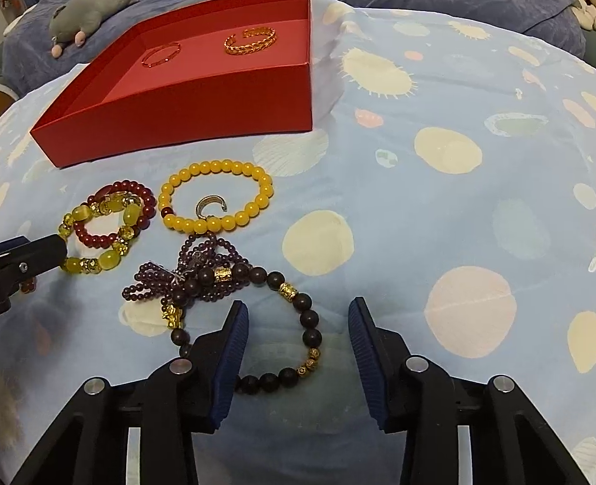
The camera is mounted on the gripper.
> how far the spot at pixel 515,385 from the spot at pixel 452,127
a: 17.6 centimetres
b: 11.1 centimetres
a
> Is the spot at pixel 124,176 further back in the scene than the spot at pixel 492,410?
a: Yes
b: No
a
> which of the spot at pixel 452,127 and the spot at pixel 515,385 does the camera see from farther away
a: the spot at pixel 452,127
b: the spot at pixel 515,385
a
